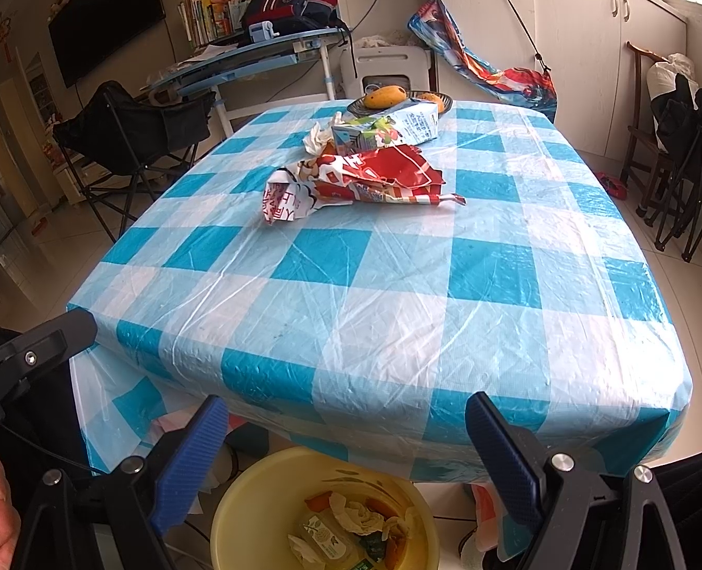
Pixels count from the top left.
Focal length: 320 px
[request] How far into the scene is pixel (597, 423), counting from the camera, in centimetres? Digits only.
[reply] 11
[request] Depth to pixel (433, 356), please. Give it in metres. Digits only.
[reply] 0.14
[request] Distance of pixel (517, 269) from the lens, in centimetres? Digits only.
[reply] 17
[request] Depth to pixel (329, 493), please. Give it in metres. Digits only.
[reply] 0.38
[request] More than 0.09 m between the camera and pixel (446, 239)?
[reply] Yes
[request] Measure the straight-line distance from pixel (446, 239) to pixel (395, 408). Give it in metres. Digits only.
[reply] 0.12
